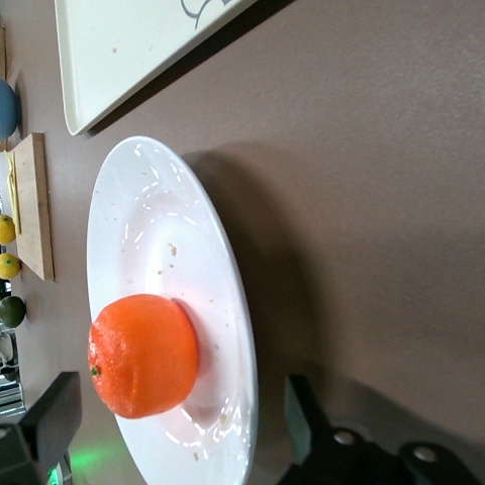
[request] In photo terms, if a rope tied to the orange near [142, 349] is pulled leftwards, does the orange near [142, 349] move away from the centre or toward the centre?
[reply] Away from the centre.
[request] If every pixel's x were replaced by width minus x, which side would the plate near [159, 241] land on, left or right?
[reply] Right.
